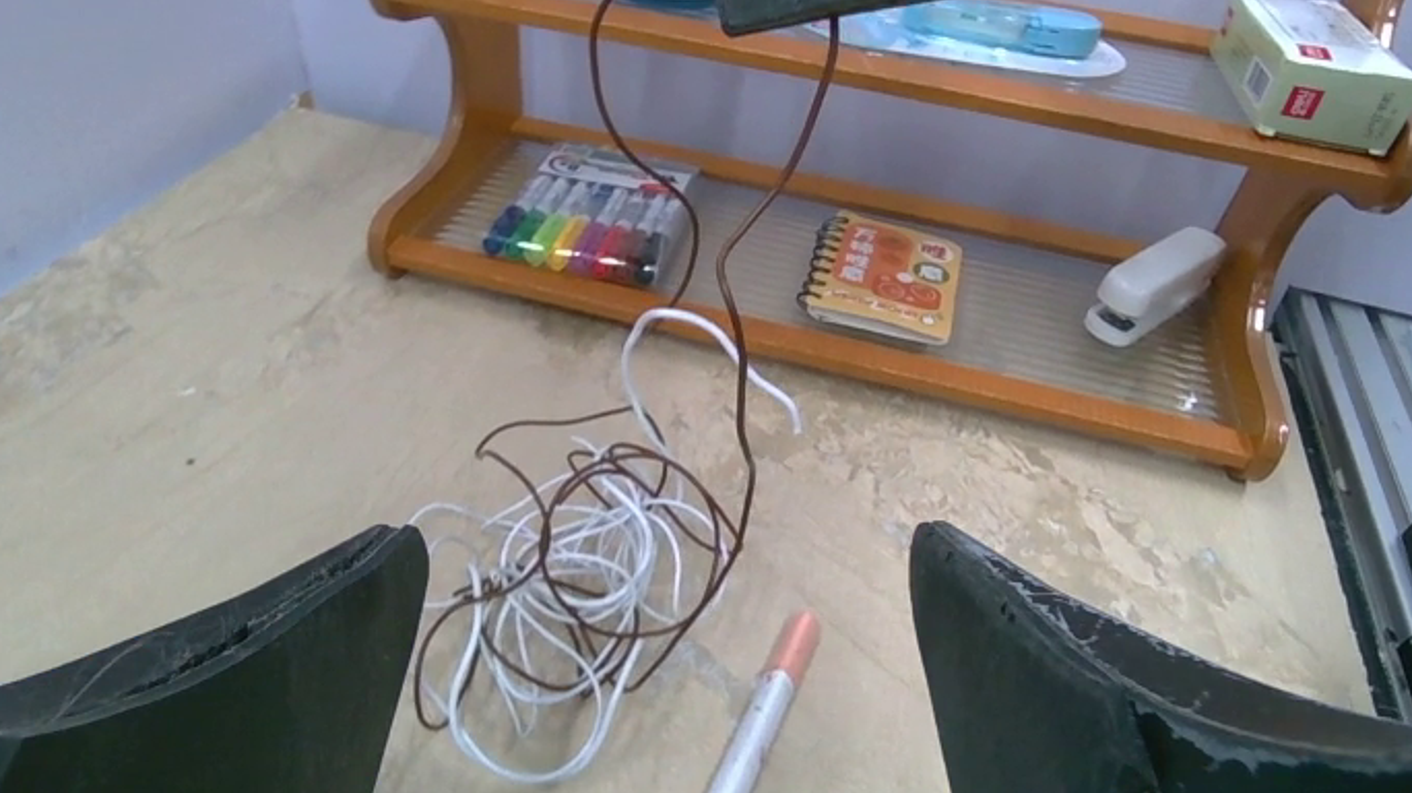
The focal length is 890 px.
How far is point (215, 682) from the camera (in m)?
0.085
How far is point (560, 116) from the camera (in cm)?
65.0
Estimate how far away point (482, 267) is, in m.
0.497
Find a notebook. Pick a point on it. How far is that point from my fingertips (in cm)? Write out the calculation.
Where the fingertips would meet: at (662, 547), depth ≈ 14.8 cm
Notebook: at (886, 269), depth ≈ 51.9 cm
Forward = object depth - fingertip depth = 51.9 - 14.8 = 37.1 cm
Right of the fingertips ≈ 11.2 cm
Down from the fingertips ≈ -9.9 cm
Distance = sqrt(forward^2 + right^2 + down^2) = sqrt(37.1^2 + 11.2^2 + (-9.9)^2) = 40.0 cm
